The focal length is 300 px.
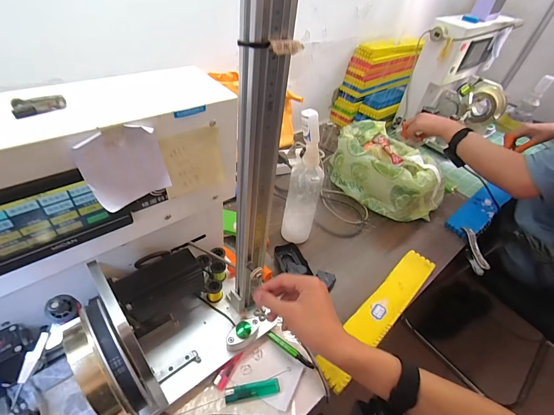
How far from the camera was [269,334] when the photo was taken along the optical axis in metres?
0.482

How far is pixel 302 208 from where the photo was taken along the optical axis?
1.961 feet

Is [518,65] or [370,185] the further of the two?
[518,65]

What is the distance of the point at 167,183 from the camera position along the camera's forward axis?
0.324m

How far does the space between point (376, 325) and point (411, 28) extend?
3.556 feet

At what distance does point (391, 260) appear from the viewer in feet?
2.066

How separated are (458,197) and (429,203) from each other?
17.1 centimetres

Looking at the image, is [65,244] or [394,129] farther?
[394,129]

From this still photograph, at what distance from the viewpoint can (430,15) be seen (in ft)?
3.649

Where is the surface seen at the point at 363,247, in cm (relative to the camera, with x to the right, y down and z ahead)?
(19.0, 8.9, 64.9)

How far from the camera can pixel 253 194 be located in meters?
0.326

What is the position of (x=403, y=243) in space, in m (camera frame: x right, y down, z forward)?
(0.290, 0.083, 0.678)

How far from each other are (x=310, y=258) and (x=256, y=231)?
286 millimetres

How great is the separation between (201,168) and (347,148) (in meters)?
0.483

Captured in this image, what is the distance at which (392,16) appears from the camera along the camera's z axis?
1.048 m

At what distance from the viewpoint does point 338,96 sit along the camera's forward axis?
103.8cm

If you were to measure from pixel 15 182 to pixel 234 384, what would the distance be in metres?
0.373

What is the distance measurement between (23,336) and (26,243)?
152 millimetres

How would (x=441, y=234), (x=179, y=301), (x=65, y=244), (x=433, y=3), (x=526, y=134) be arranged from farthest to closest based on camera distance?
1. (x=433, y=3)
2. (x=526, y=134)
3. (x=441, y=234)
4. (x=179, y=301)
5. (x=65, y=244)

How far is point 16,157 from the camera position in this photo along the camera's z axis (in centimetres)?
22.5

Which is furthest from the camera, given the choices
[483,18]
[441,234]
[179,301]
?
[483,18]

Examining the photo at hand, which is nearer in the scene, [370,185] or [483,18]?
[370,185]

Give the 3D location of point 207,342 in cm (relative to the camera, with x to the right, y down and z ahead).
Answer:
(-10.7, 21.0, 44.9)
